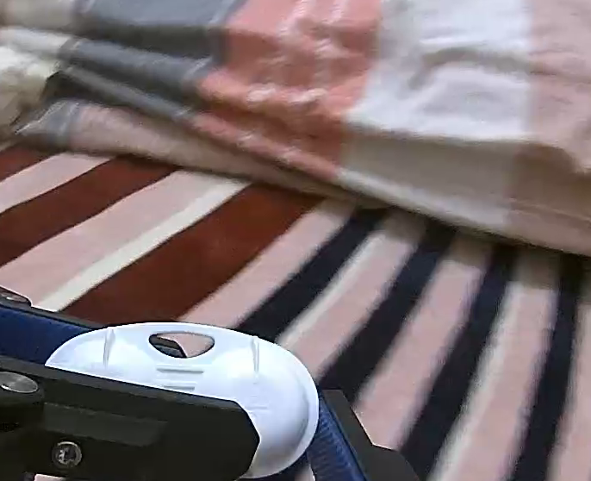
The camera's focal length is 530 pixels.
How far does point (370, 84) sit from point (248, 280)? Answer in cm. ~22.5cm.
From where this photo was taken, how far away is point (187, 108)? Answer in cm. ~52.6cm.
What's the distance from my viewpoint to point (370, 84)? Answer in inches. ~19.3in.
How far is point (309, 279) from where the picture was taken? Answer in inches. ~16.5in.
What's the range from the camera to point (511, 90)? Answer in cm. ~43.9cm.
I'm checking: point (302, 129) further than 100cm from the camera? No.
